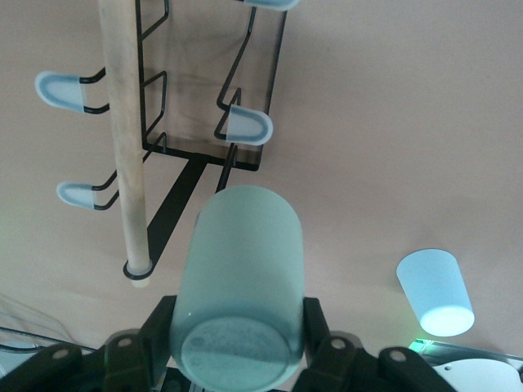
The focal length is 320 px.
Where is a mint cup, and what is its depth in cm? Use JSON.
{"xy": [240, 294], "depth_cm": 12.1}
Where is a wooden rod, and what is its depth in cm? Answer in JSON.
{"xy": [127, 139], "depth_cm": 15.1}
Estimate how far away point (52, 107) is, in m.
0.34
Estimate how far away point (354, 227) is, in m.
0.40
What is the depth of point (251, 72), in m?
0.30
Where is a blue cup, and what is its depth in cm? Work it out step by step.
Pixel: (436, 292)
Edge pixels: (410, 304), (463, 282)
Span in pixels = sqrt((463 - 410)**2 + (304 - 282)**2) = 57 px
Physical span ~ 6.7 cm
Distance = focal length * physical span / span in pixels = 320 * 6.7 / 57 = 37.6 cm
